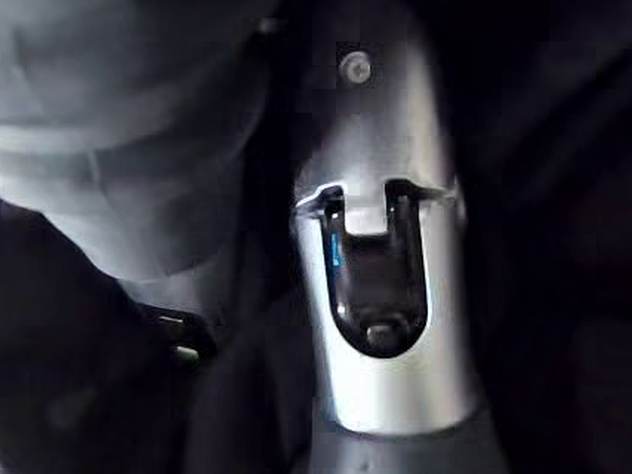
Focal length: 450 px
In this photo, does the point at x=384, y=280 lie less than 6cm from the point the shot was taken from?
no
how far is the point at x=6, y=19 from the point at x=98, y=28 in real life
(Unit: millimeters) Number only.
15
